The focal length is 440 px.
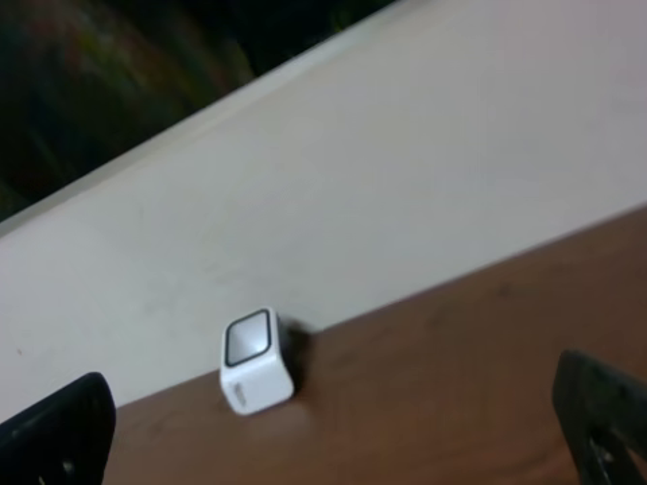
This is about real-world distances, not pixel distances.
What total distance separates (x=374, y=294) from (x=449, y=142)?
24.4 centimetres

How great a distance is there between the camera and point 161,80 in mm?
663

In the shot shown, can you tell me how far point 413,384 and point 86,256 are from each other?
1.710 feet

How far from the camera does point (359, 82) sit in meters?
0.554

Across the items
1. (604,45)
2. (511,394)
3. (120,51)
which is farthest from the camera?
(120,51)

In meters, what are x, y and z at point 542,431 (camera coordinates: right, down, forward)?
(0.181, 0.156, 0.360)

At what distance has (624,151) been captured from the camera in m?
0.563

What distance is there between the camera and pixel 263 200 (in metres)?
0.618

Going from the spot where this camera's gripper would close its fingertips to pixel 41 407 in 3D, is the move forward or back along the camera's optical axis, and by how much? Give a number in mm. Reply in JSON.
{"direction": "back", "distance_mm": 17}

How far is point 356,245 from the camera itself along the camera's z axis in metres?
0.633

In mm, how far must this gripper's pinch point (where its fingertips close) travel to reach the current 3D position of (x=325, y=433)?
419

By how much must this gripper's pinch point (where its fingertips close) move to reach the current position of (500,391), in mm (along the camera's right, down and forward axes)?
(171, 108, 325)

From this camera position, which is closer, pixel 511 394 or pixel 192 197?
pixel 511 394

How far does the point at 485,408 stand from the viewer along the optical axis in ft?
1.338

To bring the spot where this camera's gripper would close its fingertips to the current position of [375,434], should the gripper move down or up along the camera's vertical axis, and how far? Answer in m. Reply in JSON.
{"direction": "down", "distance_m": 0.159}

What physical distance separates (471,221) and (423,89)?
0.191 metres

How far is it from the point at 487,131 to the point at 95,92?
0.593m

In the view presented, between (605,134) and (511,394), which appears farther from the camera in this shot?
(605,134)

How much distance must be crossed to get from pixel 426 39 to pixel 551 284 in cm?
33.5

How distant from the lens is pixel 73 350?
74.1 cm

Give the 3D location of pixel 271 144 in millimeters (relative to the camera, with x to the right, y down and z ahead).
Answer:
(-70, -132, 590)

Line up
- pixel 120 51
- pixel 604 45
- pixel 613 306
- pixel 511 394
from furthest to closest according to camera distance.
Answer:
pixel 120 51 → pixel 604 45 → pixel 613 306 → pixel 511 394

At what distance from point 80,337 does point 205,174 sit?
14.66 inches

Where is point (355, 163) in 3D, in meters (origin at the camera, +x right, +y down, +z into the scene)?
(0.043, -0.106, 0.590)

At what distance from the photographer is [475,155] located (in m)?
0.576

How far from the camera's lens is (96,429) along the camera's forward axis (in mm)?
90
